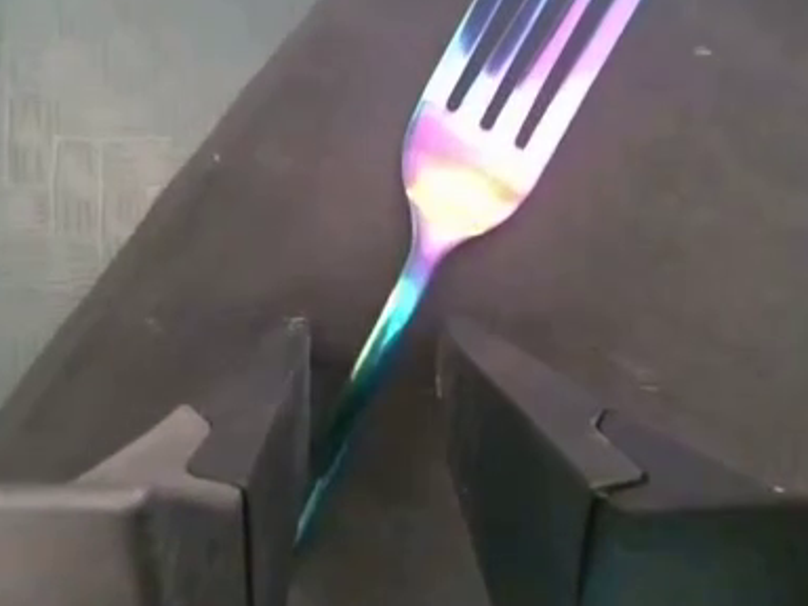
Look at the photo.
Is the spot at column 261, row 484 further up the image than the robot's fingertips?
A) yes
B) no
B
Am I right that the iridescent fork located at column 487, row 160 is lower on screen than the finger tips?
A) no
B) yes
A
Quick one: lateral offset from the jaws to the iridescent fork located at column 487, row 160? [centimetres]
1.8 cm right
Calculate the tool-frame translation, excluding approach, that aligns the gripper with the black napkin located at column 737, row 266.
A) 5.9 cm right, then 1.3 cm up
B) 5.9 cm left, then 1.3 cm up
A
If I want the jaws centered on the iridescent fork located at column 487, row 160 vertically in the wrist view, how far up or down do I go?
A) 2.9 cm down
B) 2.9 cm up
B
